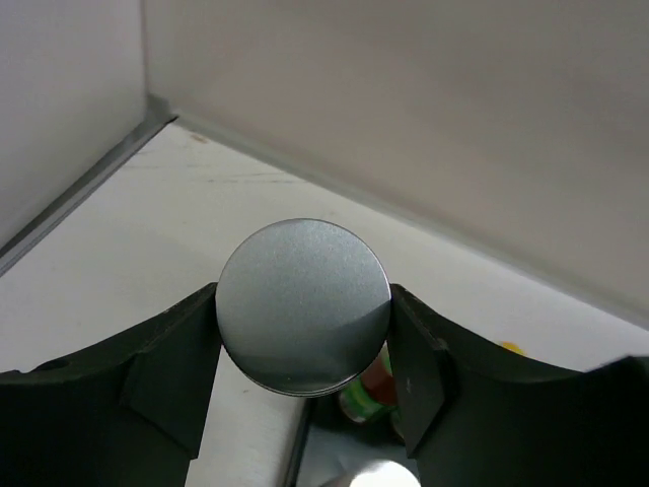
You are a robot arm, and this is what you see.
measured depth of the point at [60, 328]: 16.2 inches
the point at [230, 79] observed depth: 23.2 inches
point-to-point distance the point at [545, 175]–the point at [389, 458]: 16.4 inches
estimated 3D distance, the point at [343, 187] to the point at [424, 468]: 23.0 inches
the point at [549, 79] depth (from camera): 17.7 inches
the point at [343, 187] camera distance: 25.9 inches
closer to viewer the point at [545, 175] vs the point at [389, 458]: The point at [389, 458]
